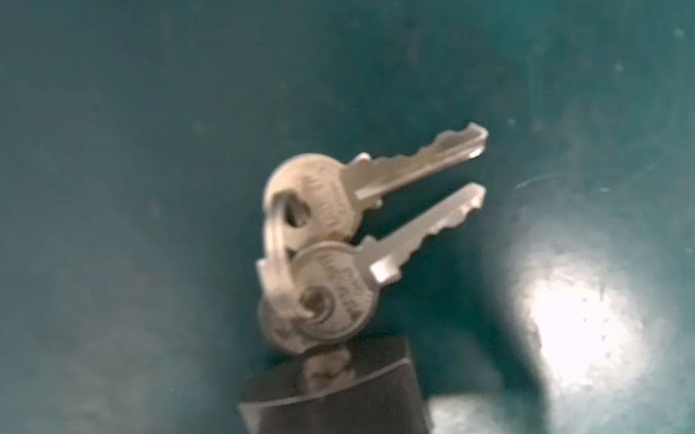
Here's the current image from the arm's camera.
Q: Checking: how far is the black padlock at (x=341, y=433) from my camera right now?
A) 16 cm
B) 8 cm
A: B)
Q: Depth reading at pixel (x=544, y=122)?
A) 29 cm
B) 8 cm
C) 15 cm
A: B)
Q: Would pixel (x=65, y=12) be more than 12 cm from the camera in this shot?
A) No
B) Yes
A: A)
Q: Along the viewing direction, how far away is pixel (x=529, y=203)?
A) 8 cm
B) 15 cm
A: A)
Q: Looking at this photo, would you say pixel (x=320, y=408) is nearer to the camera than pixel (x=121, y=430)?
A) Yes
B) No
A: A)
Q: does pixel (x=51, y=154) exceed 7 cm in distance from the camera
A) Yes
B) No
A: A)
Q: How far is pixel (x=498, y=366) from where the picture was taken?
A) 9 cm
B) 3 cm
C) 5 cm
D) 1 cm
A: A)
